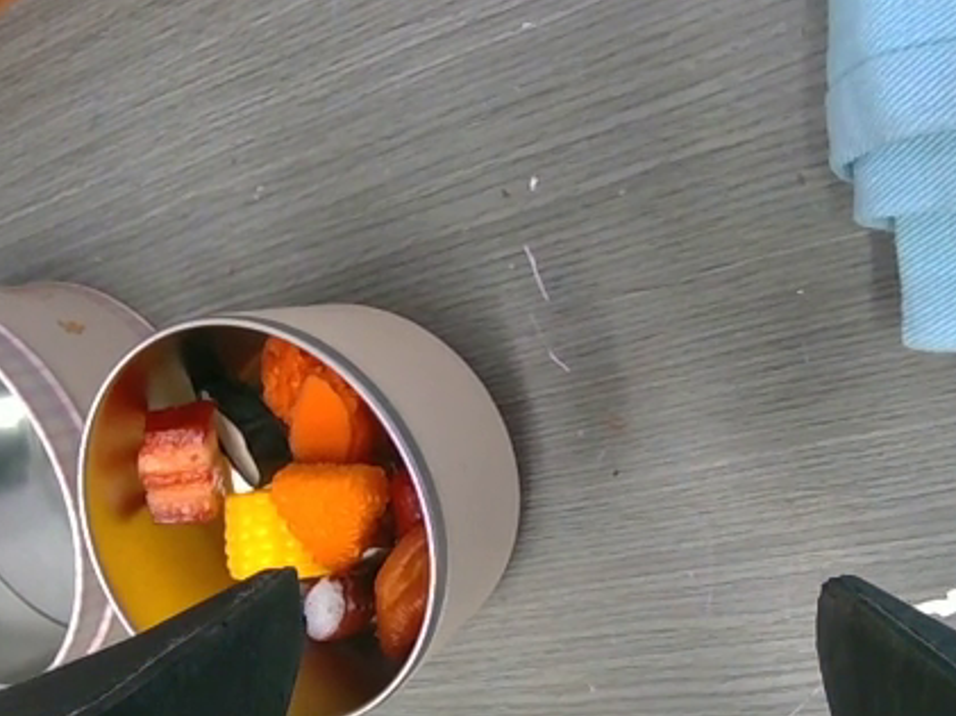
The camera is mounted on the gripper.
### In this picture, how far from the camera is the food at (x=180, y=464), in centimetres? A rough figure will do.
~25 centimetres

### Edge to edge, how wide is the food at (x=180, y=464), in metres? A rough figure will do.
~0.02 metres

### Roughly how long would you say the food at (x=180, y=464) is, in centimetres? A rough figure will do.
~3 centimetres

